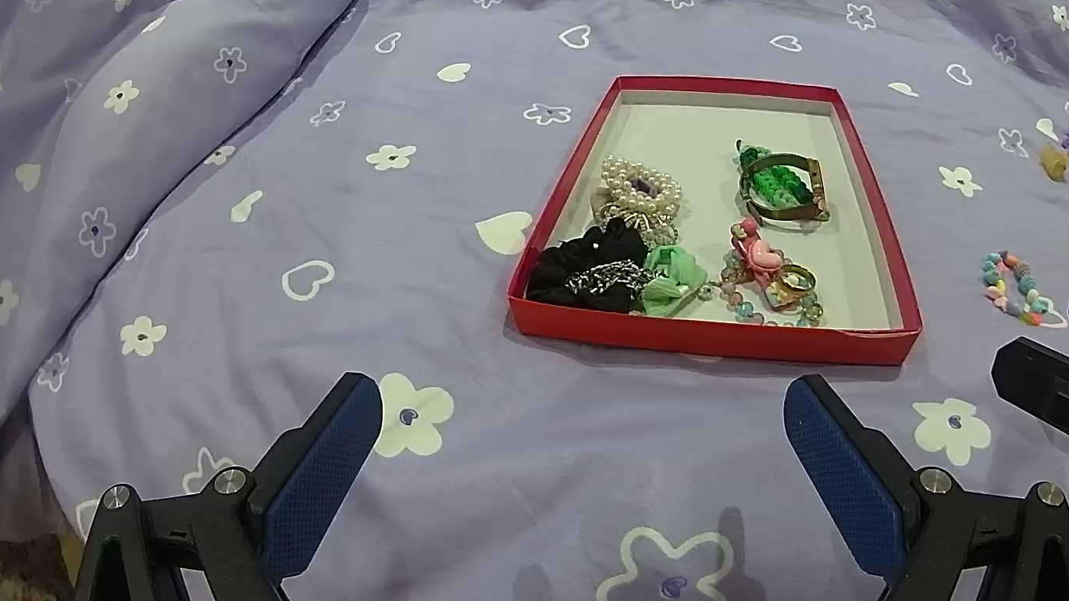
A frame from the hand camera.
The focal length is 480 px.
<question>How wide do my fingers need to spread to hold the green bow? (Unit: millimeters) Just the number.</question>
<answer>39</answer>
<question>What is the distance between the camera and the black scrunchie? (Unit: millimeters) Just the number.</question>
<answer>278</answer>
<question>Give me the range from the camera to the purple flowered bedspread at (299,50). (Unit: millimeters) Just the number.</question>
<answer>524</answer>
